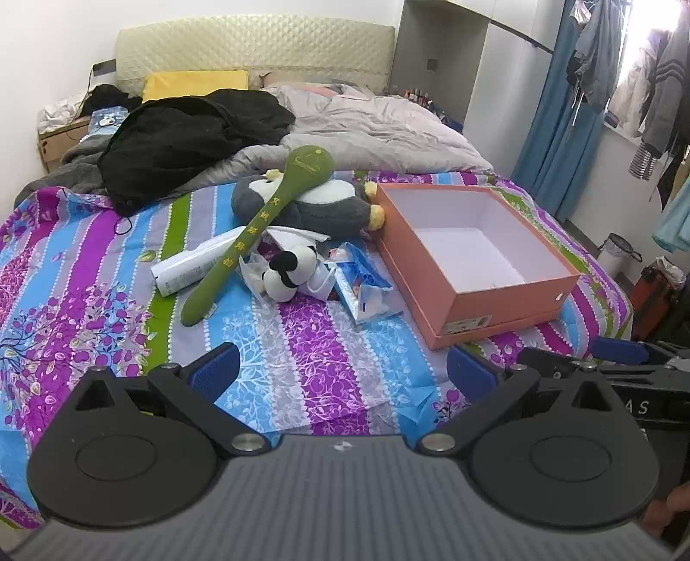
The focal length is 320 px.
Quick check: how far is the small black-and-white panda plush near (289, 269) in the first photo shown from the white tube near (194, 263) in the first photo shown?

18.2 cm

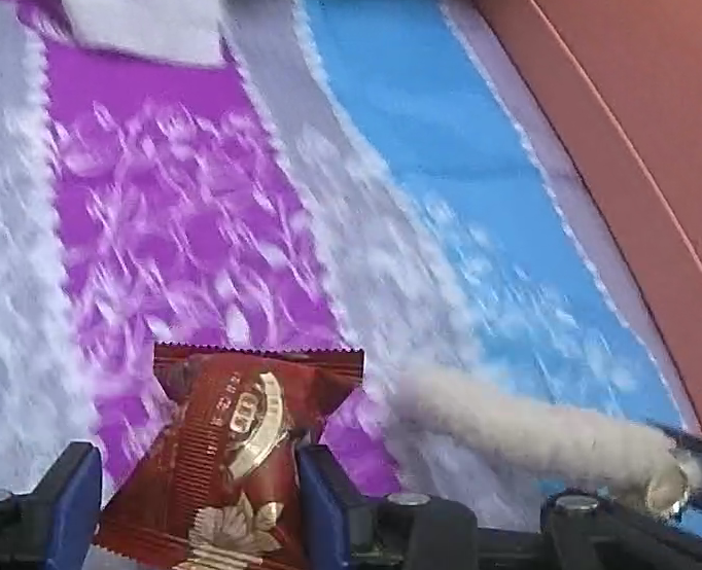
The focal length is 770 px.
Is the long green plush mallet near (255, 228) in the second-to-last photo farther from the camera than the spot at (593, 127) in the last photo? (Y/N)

Y

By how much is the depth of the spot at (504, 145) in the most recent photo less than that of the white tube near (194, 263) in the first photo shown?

20.0 cm

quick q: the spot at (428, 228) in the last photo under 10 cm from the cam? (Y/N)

N

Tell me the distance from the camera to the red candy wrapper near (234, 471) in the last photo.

13.8 cm

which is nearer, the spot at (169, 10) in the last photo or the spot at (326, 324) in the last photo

the spot at (326, 324) in the last photo

